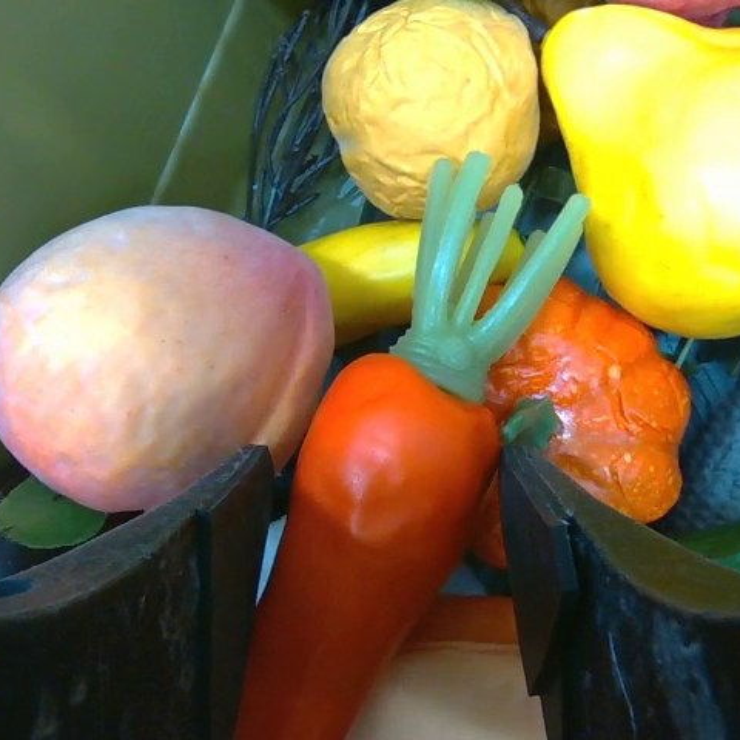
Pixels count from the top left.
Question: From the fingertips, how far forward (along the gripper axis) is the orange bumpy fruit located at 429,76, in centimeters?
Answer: Close to 6.8 centimeters.

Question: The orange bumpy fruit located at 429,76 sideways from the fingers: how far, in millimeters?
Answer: Just about 10 millimeters right.

